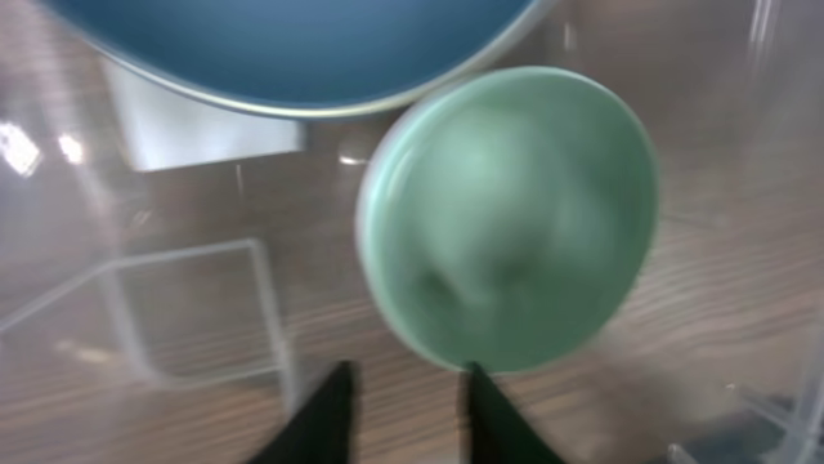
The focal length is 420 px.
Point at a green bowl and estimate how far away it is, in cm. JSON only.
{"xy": [507, 200], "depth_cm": 20.7}
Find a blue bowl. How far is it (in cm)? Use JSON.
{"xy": [287, 58], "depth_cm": 16.3}
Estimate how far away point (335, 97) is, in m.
0.147
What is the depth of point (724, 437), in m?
0.353
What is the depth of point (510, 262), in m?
0.214
